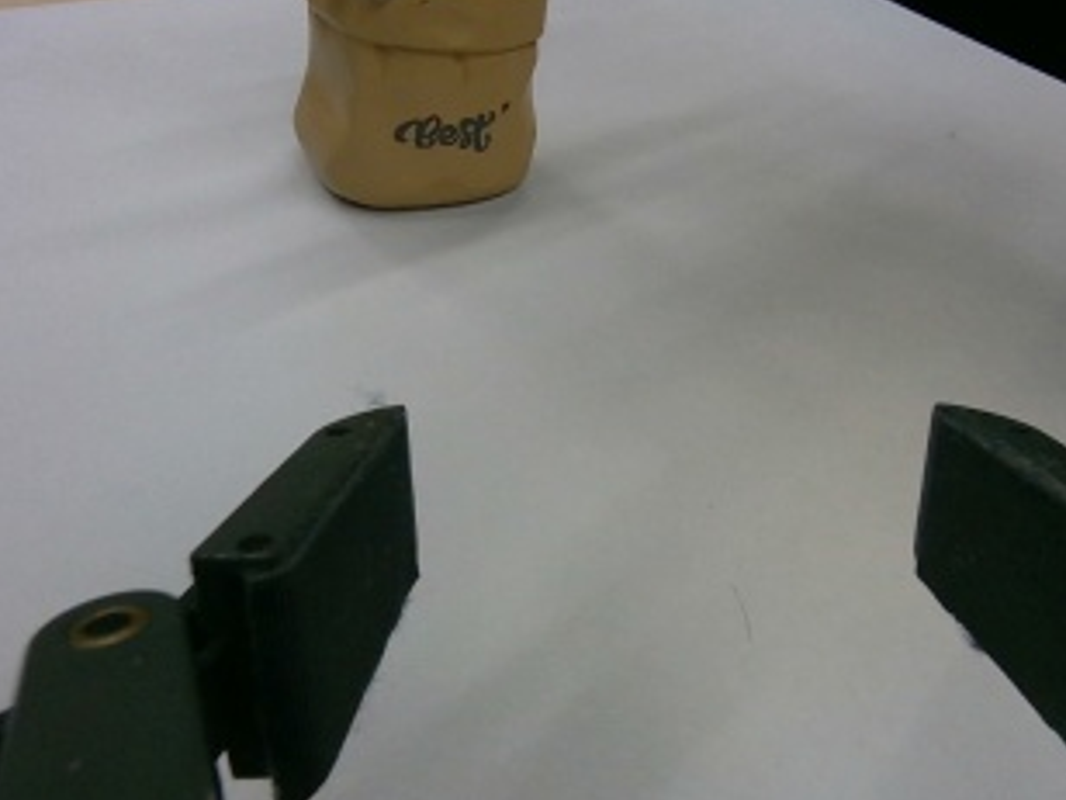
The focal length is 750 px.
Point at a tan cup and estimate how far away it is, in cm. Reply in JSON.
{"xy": [420, 95], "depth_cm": 23.2}
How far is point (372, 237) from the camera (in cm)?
25.3
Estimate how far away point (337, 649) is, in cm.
7.5
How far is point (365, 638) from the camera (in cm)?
8.2
